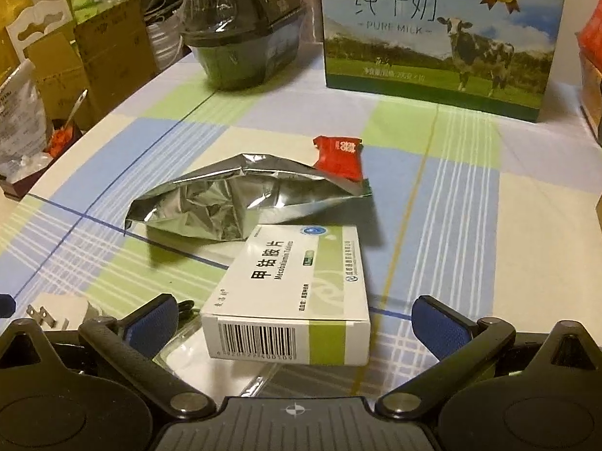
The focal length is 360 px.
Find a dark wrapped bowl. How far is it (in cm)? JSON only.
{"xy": [243, 27], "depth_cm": 37.4}
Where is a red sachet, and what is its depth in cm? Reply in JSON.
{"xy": [337, 155], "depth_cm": 30.4}
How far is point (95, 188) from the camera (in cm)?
33.7
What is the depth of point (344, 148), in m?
0.31
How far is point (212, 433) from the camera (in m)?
0.05
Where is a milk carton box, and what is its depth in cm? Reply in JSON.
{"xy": [435, 27], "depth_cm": 32.5}
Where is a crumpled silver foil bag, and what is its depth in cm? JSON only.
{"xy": [237, 206], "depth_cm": 25.1}
